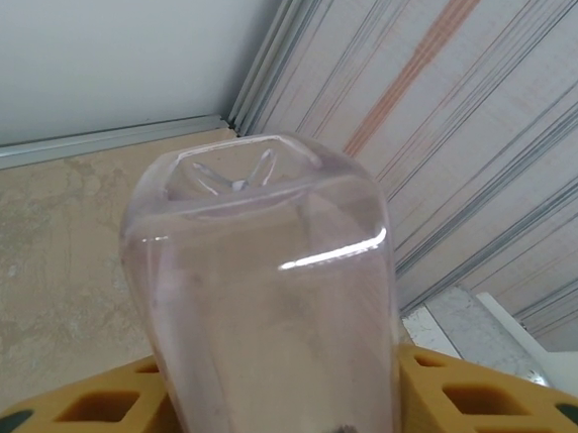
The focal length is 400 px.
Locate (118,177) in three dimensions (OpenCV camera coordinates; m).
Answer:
(-0.269, -0.062, 0.618)

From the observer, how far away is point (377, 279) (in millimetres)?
69

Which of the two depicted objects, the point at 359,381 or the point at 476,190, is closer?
the point at 359,381

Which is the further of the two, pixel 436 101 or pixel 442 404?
pixel 436 101

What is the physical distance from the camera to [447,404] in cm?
6.4

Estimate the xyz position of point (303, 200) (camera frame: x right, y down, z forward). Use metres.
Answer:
(0.002, -0.003, 0.067)

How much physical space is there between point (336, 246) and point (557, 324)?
719 mm

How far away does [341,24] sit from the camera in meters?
0.695

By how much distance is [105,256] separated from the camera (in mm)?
521

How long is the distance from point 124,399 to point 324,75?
744 millimetres

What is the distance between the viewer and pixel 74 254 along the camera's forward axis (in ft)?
1.646

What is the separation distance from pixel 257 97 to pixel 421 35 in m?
0.365

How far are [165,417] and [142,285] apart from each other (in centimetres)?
2.5

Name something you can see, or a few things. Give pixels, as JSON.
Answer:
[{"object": "clear bottle", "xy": [269, 282]}]

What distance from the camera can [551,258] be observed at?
60.3 cm

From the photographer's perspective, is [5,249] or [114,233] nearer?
[5,249]

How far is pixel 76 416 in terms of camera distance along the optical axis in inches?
2.65

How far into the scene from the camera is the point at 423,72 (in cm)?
63.6
